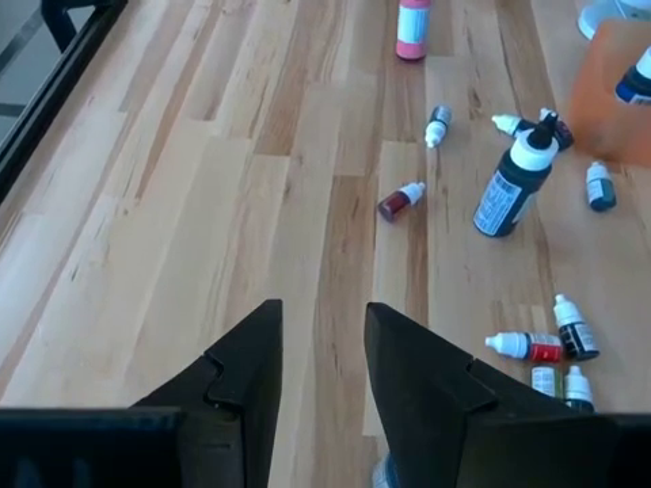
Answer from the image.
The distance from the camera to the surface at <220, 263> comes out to 366 millimetres.
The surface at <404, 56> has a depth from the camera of 503 millimetres.
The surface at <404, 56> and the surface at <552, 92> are 160 millimetres apart.
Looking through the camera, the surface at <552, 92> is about 481 millimetres away.
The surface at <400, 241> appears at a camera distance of 379 millimetres.
